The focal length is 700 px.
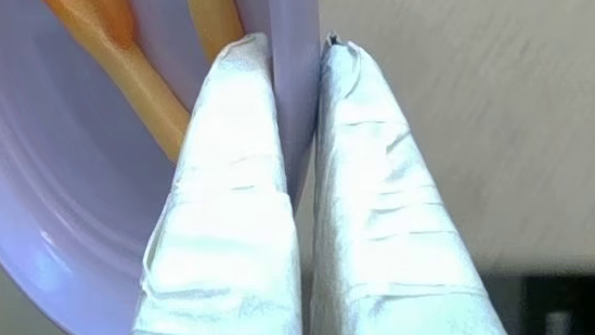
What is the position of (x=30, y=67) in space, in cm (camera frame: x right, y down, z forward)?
(-8.3, -3.1, 20.7)

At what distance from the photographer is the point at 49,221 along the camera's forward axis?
0.209m

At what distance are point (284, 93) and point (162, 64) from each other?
7.8cm

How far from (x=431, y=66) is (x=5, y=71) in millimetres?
161

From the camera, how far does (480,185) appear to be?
11.58 inches

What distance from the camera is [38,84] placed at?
0.681 feet

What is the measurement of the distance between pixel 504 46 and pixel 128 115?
0.499 ft

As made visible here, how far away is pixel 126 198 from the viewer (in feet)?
0.656

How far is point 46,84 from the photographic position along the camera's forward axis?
8.13 inches

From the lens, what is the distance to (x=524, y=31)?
0.268m

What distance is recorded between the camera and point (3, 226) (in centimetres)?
20.8

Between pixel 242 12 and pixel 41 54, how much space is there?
78mm

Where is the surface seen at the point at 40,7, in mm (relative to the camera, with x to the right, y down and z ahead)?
(-76, -48, 197)

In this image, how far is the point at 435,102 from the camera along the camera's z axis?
28.5 centimetres

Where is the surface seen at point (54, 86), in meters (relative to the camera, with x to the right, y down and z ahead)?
(-0.074, -0.025, 0.205)

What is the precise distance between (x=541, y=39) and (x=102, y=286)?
0.182 metres

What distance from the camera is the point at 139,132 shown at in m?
0.192

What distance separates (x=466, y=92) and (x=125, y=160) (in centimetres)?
14.5
